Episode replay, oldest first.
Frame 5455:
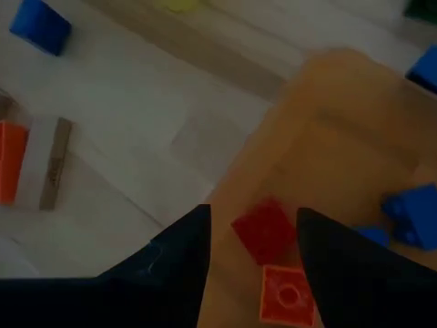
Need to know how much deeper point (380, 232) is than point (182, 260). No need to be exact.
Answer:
It's 9 cm farther away.
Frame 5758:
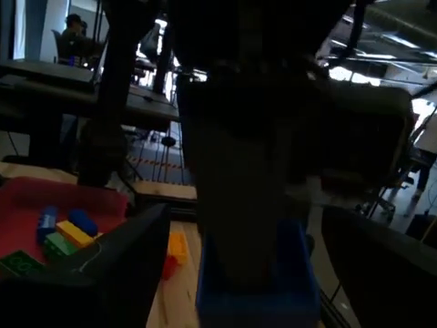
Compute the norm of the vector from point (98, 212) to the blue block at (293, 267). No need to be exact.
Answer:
Looks like 50 cm.
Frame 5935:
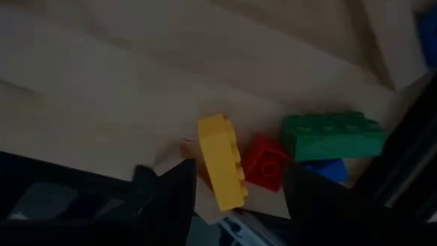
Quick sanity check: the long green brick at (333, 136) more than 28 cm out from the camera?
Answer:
No.
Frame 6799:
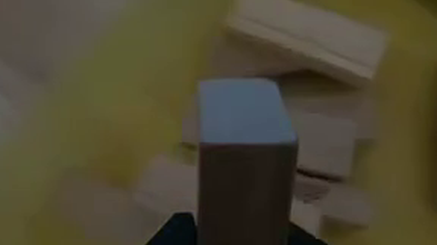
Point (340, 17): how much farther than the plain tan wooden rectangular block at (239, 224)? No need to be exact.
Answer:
16 cm.
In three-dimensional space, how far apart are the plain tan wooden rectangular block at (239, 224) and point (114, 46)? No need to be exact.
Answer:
The distance is about 21 cm.
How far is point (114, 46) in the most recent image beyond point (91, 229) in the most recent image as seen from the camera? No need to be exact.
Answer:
Just about 5 cm.
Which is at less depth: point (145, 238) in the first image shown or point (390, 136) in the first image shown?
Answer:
Point (390, 136) in the first image shown.
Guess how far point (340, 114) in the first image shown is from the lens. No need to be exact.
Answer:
Point (340, 114) in the first image shown sits about 20 cm away.
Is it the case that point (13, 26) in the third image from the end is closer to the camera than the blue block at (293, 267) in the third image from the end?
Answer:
No.
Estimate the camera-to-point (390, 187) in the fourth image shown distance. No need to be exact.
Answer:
About 24 cm from the camera.
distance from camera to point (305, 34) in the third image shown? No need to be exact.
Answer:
Estimated at 16 cm.
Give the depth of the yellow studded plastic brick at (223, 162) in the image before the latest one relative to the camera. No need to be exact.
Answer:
The yellow studded plastic brick at (223, 162) in the image before the latest one sits about 16 cm away.
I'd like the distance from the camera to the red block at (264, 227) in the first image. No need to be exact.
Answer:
It's roughly 18 cm from the lens.
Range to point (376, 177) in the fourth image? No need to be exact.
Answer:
Point (376, 177) in the fourth image sits about 24 cm away.
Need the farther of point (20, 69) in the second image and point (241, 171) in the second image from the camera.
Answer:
Point (20, 69) in the second image.
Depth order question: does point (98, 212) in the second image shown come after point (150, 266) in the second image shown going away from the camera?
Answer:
Yes.
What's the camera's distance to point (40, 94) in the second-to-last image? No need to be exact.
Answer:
That's 16 cm.
